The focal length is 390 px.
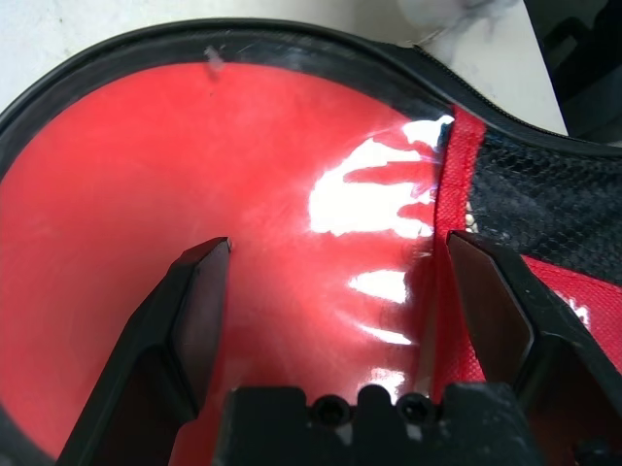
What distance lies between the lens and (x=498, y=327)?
0.287ft

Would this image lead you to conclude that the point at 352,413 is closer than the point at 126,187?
Yes

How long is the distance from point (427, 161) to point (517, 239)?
1.64 inches

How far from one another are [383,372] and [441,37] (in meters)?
0.136

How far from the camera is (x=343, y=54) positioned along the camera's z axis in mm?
145

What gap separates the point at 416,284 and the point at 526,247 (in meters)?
0.043

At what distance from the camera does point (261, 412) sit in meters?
0.061

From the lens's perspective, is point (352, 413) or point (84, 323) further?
point (84, 323)

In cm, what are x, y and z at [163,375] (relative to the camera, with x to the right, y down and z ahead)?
(-3.0, 2.9, 7.8)

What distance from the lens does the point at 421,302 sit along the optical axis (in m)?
0.126

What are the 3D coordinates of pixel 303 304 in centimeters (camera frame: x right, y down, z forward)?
(-0.2, 2.2, 12.4)

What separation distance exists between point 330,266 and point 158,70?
0.311 ft

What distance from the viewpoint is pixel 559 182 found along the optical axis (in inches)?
5.58

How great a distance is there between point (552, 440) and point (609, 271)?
8.8 cm

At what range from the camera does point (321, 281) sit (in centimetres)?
12.6

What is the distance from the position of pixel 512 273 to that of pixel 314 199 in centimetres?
6.7

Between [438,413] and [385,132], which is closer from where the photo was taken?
[438,413]

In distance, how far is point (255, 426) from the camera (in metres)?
0.059

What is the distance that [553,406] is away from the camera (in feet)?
0.248

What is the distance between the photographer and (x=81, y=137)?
0.431 ft

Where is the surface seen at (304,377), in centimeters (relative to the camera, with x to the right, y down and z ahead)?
(-0.2, 4.4, 11.8)
